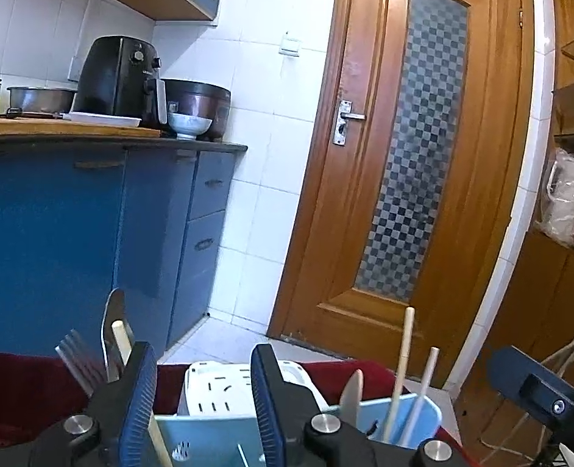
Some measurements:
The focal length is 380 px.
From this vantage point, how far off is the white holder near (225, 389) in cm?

27.2

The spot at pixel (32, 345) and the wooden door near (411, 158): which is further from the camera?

wooden door near (411, 158)

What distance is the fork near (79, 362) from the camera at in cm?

12.4

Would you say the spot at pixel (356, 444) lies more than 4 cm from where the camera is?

yes

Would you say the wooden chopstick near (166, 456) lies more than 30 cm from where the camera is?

no

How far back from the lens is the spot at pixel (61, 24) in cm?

95.5

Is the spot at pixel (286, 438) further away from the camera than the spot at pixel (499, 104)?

no

